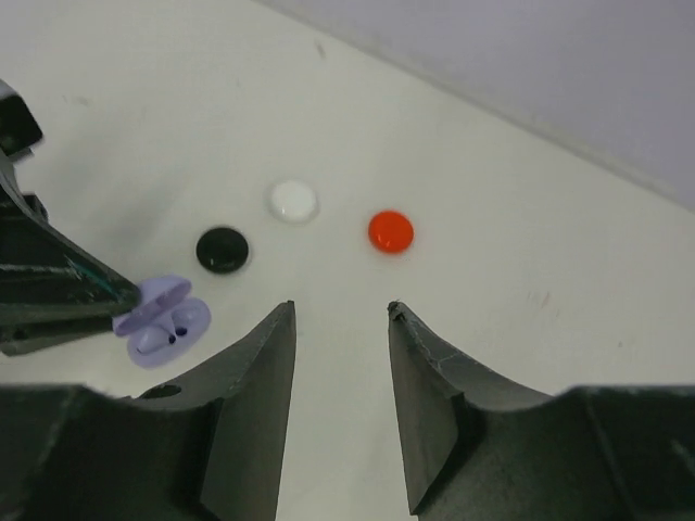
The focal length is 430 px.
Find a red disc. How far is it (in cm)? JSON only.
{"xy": [392, 232], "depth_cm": 44.9}
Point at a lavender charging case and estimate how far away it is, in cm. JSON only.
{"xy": [163, 328], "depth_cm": 22.9}
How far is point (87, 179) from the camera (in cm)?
42.3
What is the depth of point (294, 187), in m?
0.449
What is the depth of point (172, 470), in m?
0.050
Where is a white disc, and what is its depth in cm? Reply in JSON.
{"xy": [293, 200], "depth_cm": 44.3}
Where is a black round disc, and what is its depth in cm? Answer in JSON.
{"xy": [223, 246], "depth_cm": 40.4}
